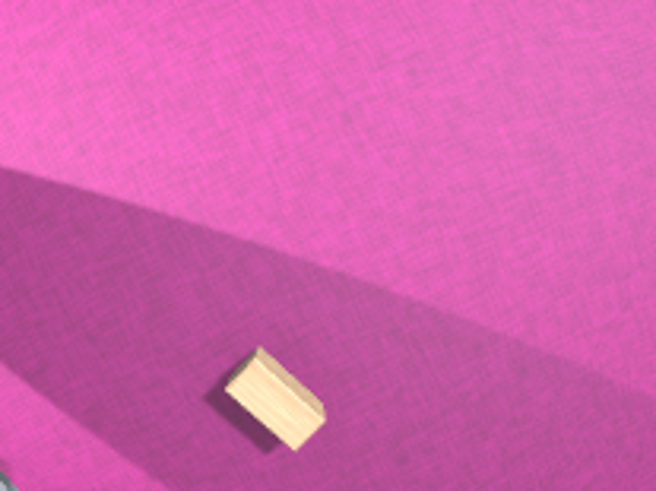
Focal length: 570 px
Between the spot at (182, 118) and the block located at (277, 400), the distance is 17.5 cm.
The Euclidean distance from the spot at (258, 334) to the spot at (448, 343) measures 11.6 cm.
Measured from the camera, the block located at (277, 400) is 30.0 cm away.
The camera sees the spot at (448, 343) at a depth of 34.0 cm.
The range from the camera to the spot at (644, 121) is 34.3 cm.
Seen from the camera, the spot at (416, 270) lies at a depth of 33.8 cm.
Measured from the camera, the spot at (182, 118) is 33.0 cm away.
